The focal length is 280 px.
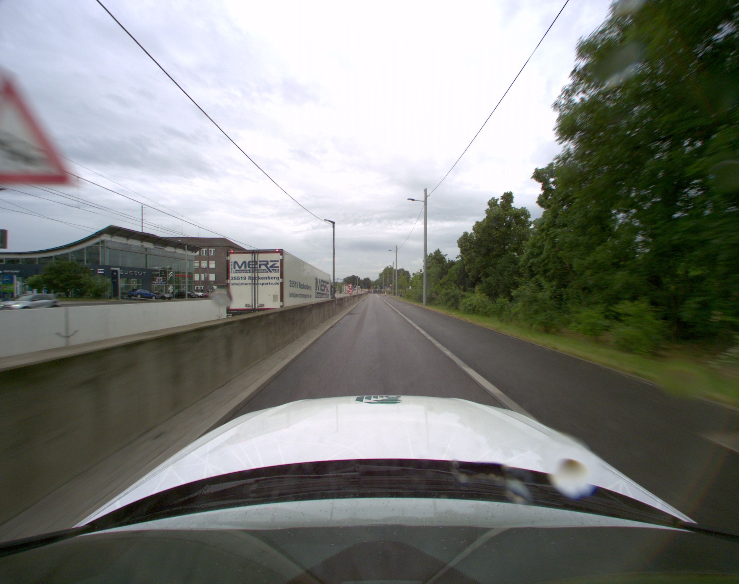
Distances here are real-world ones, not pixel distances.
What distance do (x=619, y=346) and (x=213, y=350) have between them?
9786 mm

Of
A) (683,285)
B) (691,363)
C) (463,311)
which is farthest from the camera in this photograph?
(463,311)

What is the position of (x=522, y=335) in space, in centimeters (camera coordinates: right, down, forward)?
(432, 131, 807)

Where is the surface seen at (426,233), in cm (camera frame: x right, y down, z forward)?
(493, -529, 2624)

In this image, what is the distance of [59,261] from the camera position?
130 ft

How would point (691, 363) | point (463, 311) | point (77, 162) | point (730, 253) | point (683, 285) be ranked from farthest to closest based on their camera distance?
point (463, 311) → point (683, 285) → point (691, 363) → point (730, 253) → point (77, 162)

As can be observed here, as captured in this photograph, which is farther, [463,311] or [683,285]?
[463,311]

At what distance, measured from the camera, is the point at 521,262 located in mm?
18487

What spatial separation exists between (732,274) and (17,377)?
638 inches

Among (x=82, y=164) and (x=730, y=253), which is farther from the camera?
(x=730, y=253)

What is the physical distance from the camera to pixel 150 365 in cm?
281

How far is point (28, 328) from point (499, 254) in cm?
2803

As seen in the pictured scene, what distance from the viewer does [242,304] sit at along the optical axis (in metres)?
11.8

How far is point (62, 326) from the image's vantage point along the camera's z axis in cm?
1031

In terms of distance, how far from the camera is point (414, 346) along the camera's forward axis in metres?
7.47

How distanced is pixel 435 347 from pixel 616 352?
4.12 m

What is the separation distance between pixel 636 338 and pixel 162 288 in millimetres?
70961

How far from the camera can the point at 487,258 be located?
24.2m

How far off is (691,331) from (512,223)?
51.7 feet

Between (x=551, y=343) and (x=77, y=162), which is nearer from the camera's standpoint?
(x=77, y=162)

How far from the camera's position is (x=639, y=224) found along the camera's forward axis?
9516 millimetres

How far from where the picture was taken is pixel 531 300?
10725 mm

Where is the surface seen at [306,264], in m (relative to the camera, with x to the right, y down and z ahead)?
(-4.22, -1.58, 16.98)
